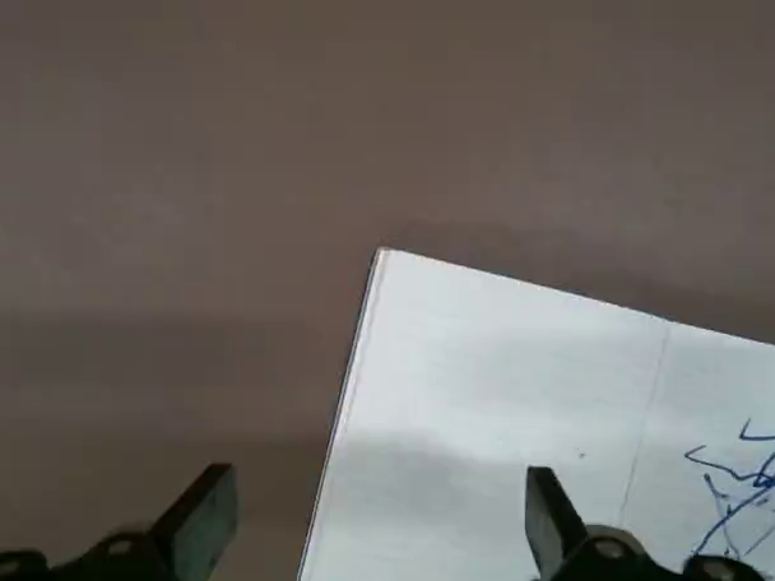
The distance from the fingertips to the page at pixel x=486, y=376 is 9 centimetres.
